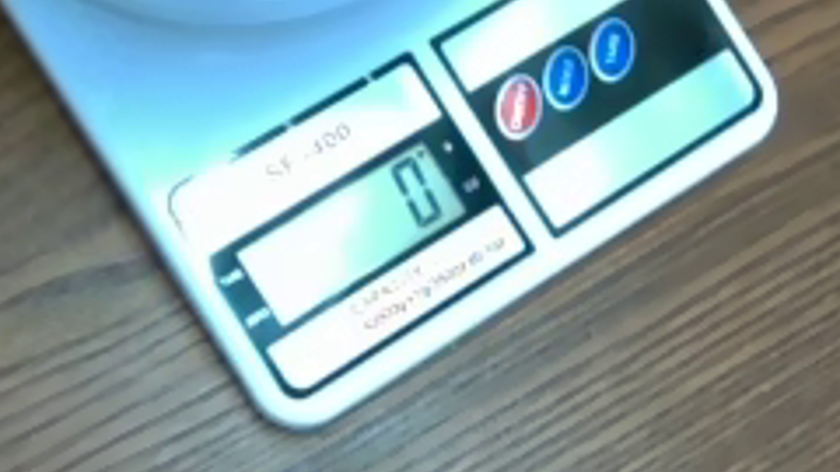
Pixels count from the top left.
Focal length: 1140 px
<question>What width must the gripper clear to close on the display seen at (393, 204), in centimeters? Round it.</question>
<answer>Probably around 2 centimeters.</answer>
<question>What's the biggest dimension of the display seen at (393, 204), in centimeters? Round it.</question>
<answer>That's around 5 centimeters.</answer>
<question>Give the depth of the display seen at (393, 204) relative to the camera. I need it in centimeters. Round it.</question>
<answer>26 centimeters, roughly.</answer>
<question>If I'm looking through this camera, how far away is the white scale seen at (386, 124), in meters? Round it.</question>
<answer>Approximately 0.26 meters.</answer>
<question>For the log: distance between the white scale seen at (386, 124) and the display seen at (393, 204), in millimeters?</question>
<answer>Approximately 19 millimeters.</answer>
